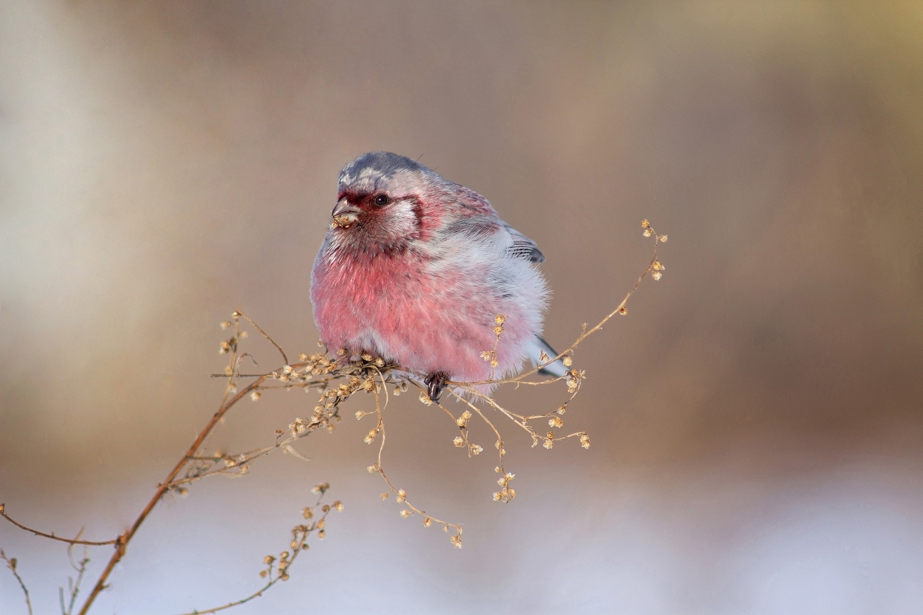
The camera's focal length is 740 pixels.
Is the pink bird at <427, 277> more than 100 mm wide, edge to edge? no
